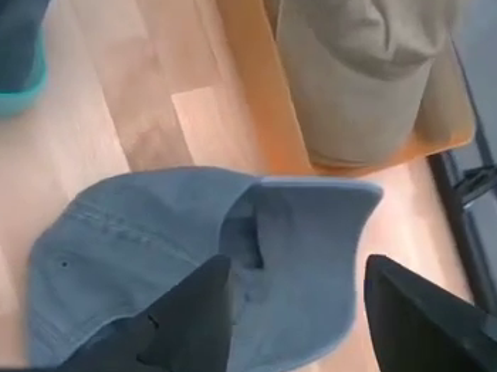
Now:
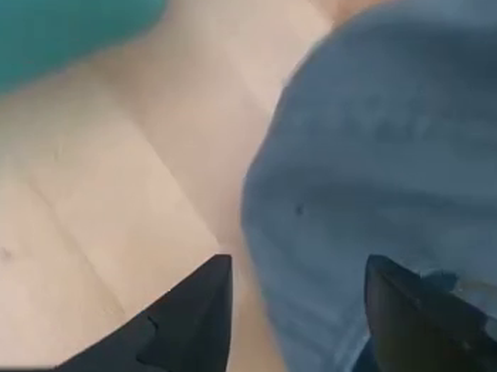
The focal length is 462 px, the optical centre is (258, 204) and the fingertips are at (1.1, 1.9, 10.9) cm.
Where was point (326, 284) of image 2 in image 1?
[68, 316]
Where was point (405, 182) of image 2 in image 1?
[127, 269]
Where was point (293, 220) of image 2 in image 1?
[59, 269]
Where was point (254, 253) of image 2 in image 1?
[30, 283]
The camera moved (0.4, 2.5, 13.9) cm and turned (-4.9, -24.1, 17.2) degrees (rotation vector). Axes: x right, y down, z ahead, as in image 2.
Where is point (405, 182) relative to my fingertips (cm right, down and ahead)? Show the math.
In image 1: (127, 269)
Lens distortion: small
Without the rotation = (127, 269) rotated by (4.9, 24.1, -17.2) degrees = (341, 234)
Shift in x = 341 - 405 = -64 px
Pixels from centre = 341 - 258 = 83 px
Depth = (focal length × move right - pixels from centre × move ahead) / shift = (462 × 0.4 - 83 × 13.9) / (-64) = (184.8 - 1153.7) / (-64) = -968.9 / (-64) = 15.1 cm
Right of the camera = (x - centre x) × depth / focal length = (405 - 258) × 15.1 / 462 = 4.8 cm
Down from the camera = (y - centre y) × depth / focal length = (182 - 204) × 15.1 / 462 = -0.7 cm
From the fingertips = (right, down, depth) - fingertips = (4.8, -0.7, 15.1) - (1.1, 1.9, 10.9) = (3.7, -2.6, 4.2) cm
Between the fingers? no
